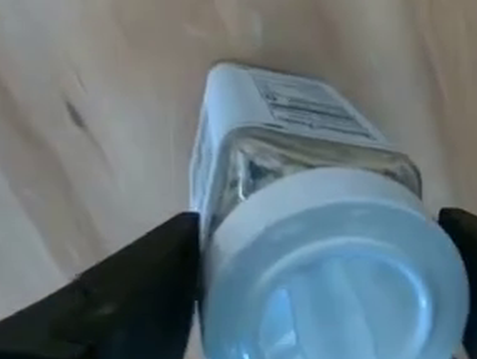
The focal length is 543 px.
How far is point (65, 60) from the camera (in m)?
0.178
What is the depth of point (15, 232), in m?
0.195
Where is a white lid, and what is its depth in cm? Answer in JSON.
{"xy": [332, 301], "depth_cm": 8.7}
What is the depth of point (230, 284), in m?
0.084
